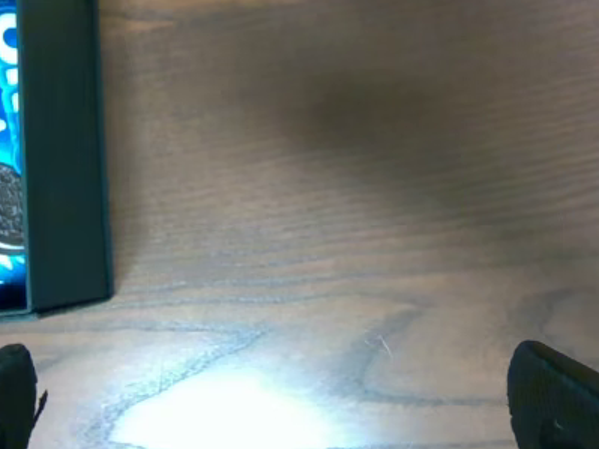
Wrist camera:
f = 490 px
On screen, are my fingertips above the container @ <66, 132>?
no
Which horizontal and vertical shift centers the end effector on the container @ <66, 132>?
9.7 centimetres left, 0.5 centimetres up
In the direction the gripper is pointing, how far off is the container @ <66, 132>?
15.8 centimetres
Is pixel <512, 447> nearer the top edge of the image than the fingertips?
no
